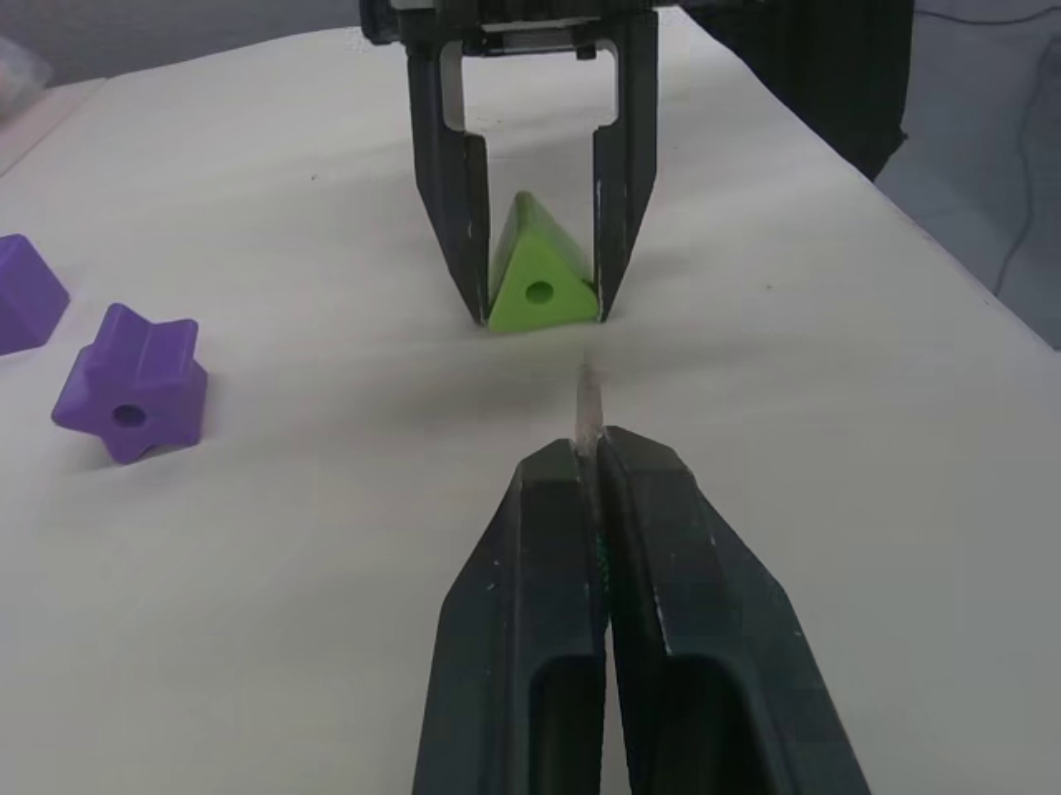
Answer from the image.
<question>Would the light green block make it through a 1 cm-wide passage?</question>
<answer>No</answer>
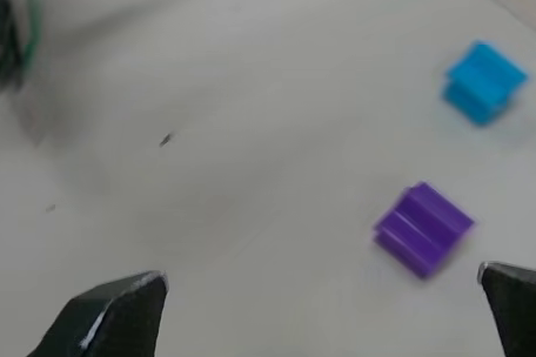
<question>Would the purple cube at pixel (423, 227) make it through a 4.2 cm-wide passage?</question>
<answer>Yes</answer>
